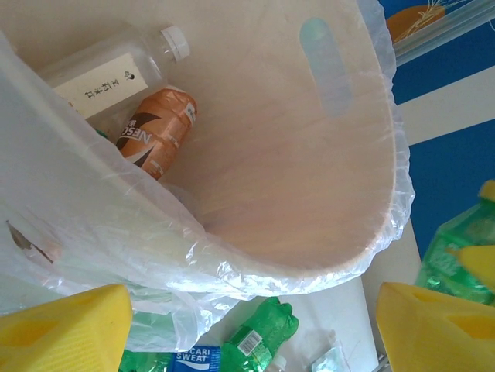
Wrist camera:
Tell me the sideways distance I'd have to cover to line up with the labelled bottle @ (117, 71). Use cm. left: 11.6
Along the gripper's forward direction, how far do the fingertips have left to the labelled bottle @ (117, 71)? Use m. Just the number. 0.209
